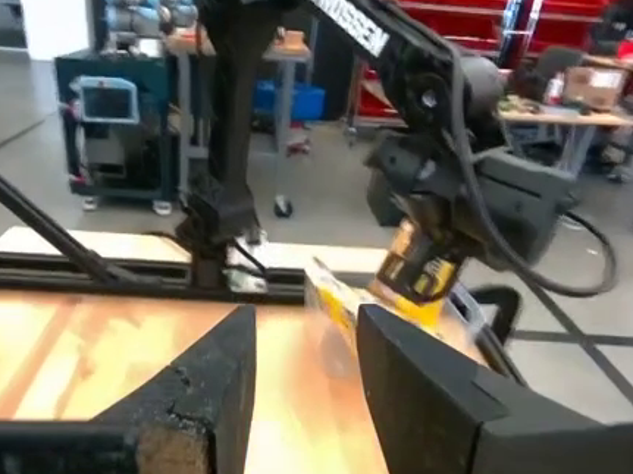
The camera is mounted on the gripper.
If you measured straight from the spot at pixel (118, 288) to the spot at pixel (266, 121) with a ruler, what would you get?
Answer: 2.98 m.
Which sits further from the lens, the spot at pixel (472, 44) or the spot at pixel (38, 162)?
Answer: The spot at pixel (472, 44).
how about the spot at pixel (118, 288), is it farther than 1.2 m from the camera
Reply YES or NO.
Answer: NO.
